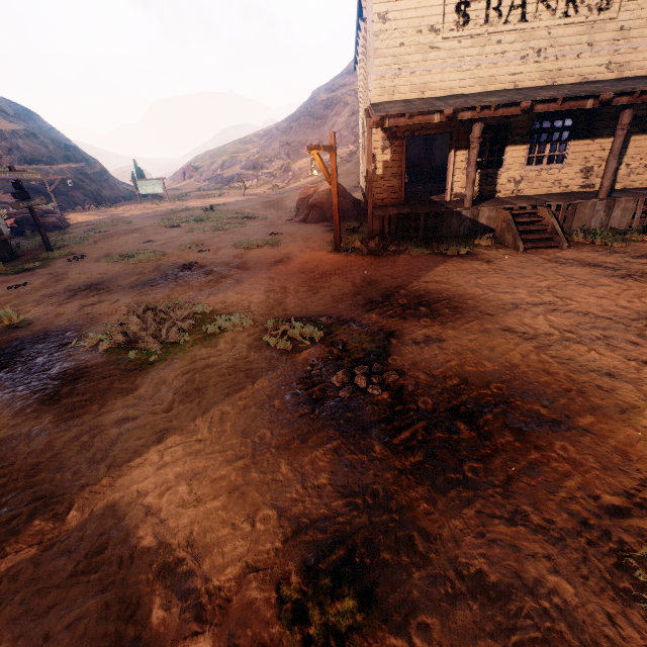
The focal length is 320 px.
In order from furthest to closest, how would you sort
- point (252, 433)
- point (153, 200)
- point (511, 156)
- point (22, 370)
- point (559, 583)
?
1. point (153, 200)
2. point (511, 156)
3. point (22, 370)
4. point (252, 433)
5. point (559, 583)

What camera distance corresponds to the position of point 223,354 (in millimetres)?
5344

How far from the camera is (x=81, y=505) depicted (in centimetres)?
308

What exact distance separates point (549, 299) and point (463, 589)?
225 inches

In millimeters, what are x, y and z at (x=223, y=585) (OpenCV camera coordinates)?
(-737, 1942, 2395)

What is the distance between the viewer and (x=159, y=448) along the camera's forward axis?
364 centimetres

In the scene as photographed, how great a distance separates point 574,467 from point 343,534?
2265 mm

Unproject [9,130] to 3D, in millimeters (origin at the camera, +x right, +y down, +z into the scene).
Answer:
(-27533, -16892, 28375)

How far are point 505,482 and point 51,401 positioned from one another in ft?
18.4

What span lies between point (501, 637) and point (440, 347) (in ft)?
11.5

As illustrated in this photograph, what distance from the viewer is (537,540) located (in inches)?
98.8

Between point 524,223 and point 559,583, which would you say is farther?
point 524,223

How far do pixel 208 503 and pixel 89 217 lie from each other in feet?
91.5

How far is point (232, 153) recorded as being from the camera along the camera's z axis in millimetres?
60562

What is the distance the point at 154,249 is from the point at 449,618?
14191mm

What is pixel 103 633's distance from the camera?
221 centimetres

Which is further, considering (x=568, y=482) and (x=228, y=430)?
(x=228, y=430)

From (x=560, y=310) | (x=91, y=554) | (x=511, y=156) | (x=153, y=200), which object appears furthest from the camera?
(x=153, y=200)

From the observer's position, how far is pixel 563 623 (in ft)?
6.76

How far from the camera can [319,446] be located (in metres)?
3.51

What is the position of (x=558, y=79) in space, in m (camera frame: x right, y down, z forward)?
(7.37, -7.65, 10.14)

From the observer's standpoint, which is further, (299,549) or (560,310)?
(560,310)

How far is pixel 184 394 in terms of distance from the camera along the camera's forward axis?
4465mm
